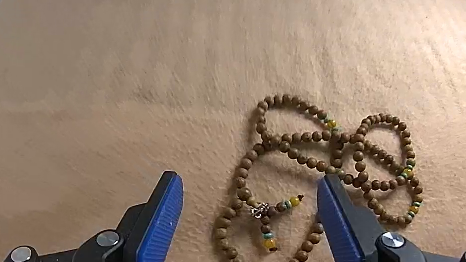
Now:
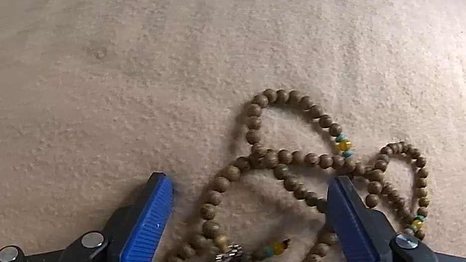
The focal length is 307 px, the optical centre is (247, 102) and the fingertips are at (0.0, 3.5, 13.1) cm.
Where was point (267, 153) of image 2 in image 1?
[274, 137]
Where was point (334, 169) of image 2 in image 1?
[326, 141]
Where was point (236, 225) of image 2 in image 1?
[262, 191]
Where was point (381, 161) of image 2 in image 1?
[362, 128]
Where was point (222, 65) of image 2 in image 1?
[232, 87]
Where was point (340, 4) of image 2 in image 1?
[311, 25]
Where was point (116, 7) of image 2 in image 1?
[150, 63]
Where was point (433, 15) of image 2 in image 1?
[395, 11]
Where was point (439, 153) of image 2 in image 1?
[420, 117]
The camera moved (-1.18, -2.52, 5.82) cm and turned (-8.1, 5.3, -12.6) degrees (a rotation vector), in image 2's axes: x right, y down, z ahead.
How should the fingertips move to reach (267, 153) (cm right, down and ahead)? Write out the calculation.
Same point in image 1: (274, 137)
Lens distortion: small
With the camera's turn undone = (274, 137) rotated by (8.1, -5.3, 12.6) degrees = (242, 96)
Disparity in y = 96 - 153 = -57 px
Pixels from centre = 96 - 102 = -6 px
Depth = (focal length × move down - pixels from centre × move ahead) / disparity = (307 × (-2.52) - (-6) × 5.82) / (-57) = (-773.64 - (-34.92)) / (-57) = -738.72 / (-57) = 13.0 cm
Right of the camera = (x - centre x) × depth / focal length = (267 - 247) × 13.0 / 307 = 0.8 cm
Down from the camera = (y - centre y) × depth / focal length = (153 - 102) × 13.0 / 307 = 2.2 cm
From the fingertips = (right, down, depth) - fingertips = (0.8, 2.2, 13.0) - (0.0, 3.5, 13.1) = (0.8, -1.3, -0.1) cm
Between the fingers? maybe
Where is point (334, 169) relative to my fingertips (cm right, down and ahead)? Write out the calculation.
Same point in image 1: (326, 141)
Lens distortion: small
With the camera's turn undone = (326, 141) rotated by (8.1, -5.3, 12.6) degrees = (290, 110)
Disparity in y = 110 - 169 = -59 px
Pixels from centre = 110 - 102 = 8 px
Depth = (focal length × move down - pixels from centre × move ahead) / disparity = (307 × (-2.52) - 8 × 5.82) / (-59) = (-773.64 - 46.56) / (-59) = -820.2 / (-59) = 13.9 cm
Right of the camera ≈ 4.1 cm
Down from the camera ≈ 3.2 cm
From the fingertips = (right, down, depth) - fingertips = (4.1, 3.2, 13.9) - (0.0, 3.5, 13.1) = (4.1, -0.3, 0.8) cm
Between the fingers? maybe
